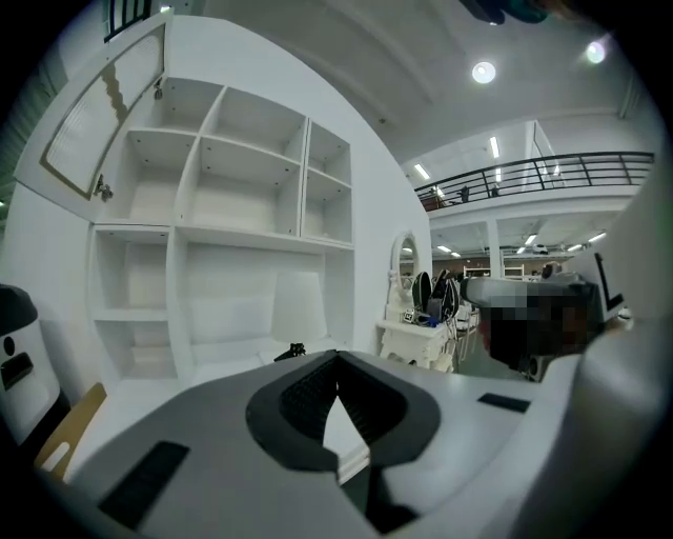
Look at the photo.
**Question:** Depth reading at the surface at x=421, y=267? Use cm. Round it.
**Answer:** I'd estimate 185 centimetres.

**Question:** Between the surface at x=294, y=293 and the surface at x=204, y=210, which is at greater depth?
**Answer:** the surface at x=204, y=210

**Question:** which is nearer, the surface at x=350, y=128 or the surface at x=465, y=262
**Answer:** It looks like the surface at x=350, y=128 is nearer.

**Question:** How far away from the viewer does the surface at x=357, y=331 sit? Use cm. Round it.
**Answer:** 80 centimetres from the camera.

